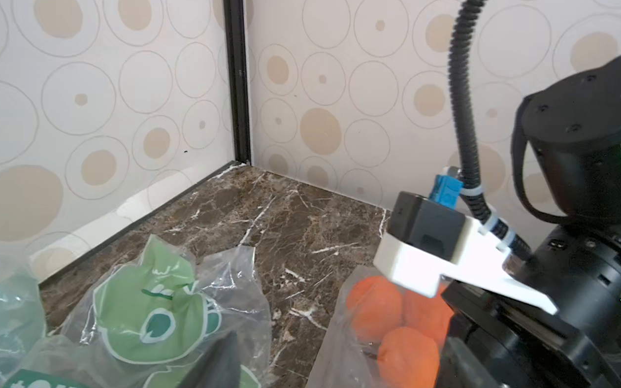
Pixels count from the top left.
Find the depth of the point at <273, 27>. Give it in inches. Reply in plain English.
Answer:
The point at <273, 27> lies at roughly 26.9 in from the camera.
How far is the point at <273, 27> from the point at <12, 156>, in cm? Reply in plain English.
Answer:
In the real scene, the point at <273, 27> and the point at <12, 156> are separated by 47.5 cm, point to point.
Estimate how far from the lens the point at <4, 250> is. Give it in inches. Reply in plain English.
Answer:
The point at <4, 250> is at a depth of 19.7 in.
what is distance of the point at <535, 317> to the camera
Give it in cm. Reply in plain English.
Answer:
In this image, the depth of the point at <535, 317> is roughly 17.1 cm.
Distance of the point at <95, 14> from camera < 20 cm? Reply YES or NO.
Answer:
NO
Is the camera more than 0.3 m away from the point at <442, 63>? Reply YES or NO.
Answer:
YES
